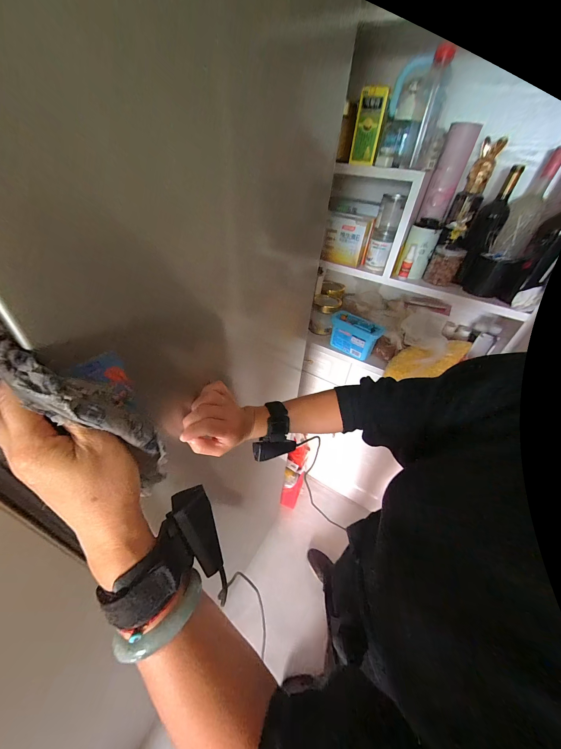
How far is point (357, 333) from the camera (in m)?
0.87
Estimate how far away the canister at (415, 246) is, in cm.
78.5
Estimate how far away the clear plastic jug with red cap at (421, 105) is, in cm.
64.8
